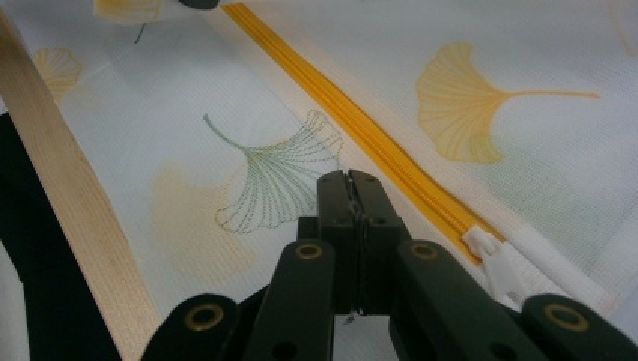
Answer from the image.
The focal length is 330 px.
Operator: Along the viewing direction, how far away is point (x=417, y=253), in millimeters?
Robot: 66 millimeters
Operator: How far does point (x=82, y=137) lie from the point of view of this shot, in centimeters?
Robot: 14.2 centimeters
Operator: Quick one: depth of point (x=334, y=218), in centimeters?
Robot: 7.5 centimeters
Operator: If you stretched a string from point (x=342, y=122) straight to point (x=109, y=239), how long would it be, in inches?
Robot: 4.6 inches
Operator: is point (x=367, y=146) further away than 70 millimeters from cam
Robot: Yes
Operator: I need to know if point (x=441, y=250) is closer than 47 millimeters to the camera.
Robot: No
